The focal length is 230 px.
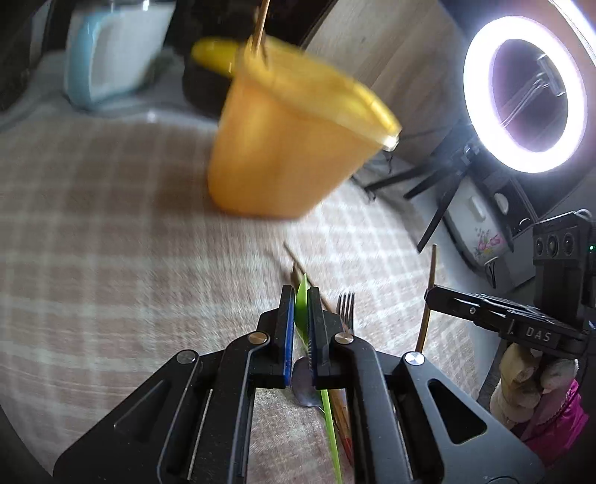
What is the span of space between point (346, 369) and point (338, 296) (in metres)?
0.17

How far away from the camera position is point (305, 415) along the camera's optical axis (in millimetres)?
149

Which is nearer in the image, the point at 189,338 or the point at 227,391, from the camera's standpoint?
the point at 227,391

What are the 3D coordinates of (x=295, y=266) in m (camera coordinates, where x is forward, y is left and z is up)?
(0.224, 0.003, -0.029)

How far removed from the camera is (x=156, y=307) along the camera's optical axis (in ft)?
0.46

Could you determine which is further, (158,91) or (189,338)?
(158,91)

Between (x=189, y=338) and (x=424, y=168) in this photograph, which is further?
(x=424, y=168)

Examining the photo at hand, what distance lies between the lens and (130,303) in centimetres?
13.0

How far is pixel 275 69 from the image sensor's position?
17.7cm

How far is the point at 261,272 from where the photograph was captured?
20.4 centimetres

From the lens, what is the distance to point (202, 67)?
21.2cm

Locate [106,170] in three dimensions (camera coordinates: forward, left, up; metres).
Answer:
(0.162, 0.191, 0.065)

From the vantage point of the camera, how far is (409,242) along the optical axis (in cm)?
37.4

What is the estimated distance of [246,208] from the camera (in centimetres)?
21.5

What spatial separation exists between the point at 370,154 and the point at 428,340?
0.890ft

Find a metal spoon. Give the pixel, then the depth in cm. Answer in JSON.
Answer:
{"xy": [304, 384], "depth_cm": 15.7}

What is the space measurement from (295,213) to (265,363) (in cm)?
19.0

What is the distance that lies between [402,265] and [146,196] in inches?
13.59
